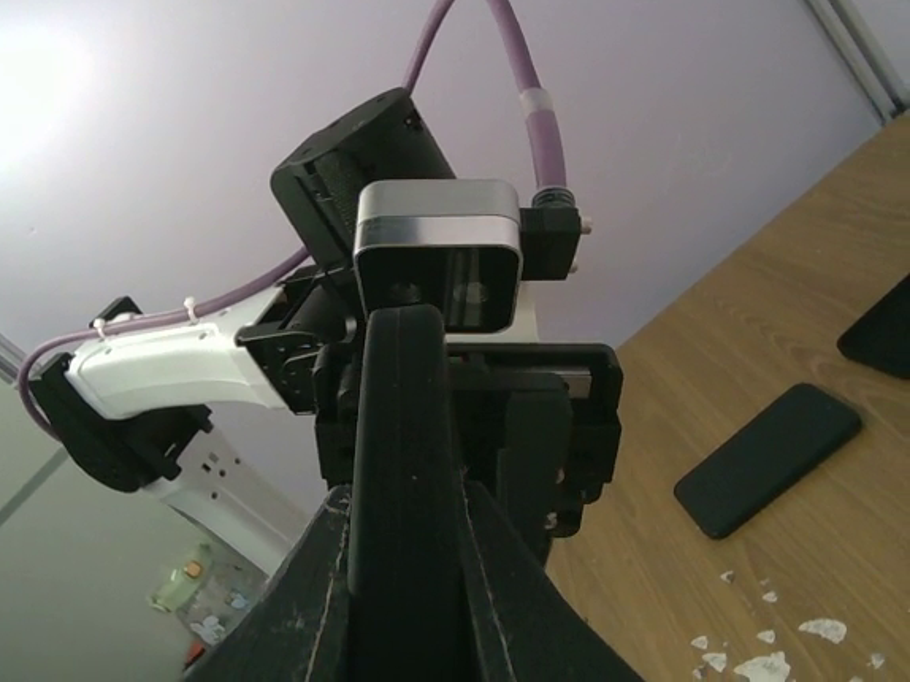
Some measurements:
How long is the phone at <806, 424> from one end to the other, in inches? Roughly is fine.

6 inches

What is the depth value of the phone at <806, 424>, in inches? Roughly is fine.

19 inches

